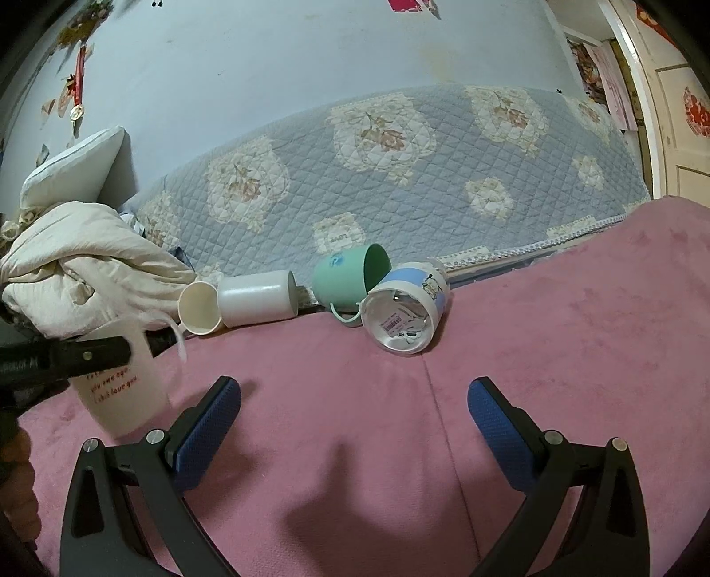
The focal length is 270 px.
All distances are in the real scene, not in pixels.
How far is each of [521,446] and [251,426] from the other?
0.693ft

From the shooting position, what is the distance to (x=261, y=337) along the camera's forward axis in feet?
1.143

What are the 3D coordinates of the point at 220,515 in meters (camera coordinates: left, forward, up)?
(0.092, 0.127, -0.149)

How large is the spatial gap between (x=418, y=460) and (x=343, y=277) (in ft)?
0.758

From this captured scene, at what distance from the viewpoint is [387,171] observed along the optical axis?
458mm

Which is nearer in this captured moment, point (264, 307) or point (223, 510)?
point (223, 510)

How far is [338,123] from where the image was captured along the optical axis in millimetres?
447

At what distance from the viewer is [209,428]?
0.257 ft

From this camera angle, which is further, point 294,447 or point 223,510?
point 294,447

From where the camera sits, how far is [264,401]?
235 mm

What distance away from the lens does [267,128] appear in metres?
0.468

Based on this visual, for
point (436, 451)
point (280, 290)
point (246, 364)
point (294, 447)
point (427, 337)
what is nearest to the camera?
point (436, 451)

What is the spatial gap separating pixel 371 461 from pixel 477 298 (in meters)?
0.245

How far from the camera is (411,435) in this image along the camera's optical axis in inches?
7.05

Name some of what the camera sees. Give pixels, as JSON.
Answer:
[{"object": "mug", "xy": [118, 382]}]

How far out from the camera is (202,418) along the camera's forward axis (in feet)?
0.252

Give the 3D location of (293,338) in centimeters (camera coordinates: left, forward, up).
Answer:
(7.7, 33.4, -4.9)
